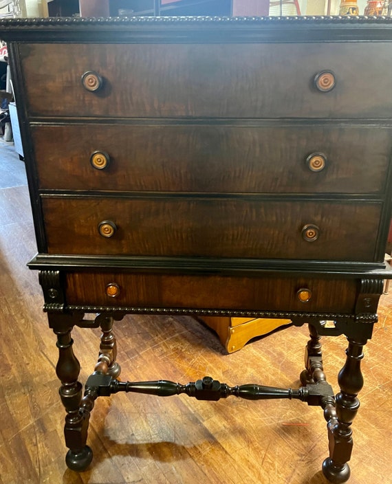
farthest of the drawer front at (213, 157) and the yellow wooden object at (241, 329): the yellow wooden object
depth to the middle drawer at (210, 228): 5 ft
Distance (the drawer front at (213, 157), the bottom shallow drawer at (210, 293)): 1 ft
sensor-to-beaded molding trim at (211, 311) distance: 5 ft
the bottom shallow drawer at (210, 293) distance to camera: 5 ft
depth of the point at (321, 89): 5 ft
